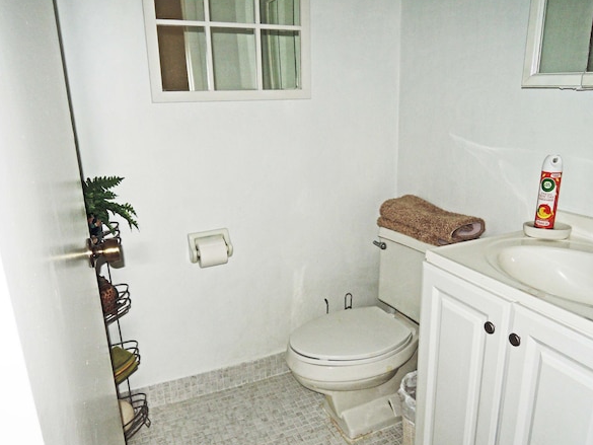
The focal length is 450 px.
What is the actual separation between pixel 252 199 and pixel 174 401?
101cm

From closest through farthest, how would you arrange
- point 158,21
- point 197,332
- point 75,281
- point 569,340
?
1. point 75,281
2. point 569,340
3. point 158,21
4. point 197,332

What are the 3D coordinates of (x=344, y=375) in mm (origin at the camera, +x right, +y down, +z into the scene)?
(178, 574, 1691)

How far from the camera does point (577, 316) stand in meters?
0.98

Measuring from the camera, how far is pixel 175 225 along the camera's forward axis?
192 centimetres

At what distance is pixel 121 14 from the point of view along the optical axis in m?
1.68

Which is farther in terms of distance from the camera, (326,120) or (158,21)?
(326,120)

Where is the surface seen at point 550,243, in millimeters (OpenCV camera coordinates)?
(789, 66, 1398)

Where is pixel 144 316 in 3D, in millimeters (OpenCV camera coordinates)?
(-651, 404, 1947)

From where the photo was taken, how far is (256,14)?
6.20 ft

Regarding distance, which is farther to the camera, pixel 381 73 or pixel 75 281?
pixel 381 73

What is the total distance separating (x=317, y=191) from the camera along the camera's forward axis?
2144mm

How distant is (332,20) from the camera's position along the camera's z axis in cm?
200

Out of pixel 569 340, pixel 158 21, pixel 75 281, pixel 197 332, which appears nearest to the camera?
pixel 75 281

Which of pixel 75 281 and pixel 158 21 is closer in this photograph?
pixel 75 281

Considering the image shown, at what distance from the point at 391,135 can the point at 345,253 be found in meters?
0.63

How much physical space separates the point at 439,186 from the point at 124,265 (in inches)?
54.4

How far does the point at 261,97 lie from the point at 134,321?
1095 millimetres

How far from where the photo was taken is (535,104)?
1.52 meters

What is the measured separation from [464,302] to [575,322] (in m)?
0.32

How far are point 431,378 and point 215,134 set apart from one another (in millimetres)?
1247

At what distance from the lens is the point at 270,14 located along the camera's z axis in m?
1.93

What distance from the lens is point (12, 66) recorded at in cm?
51
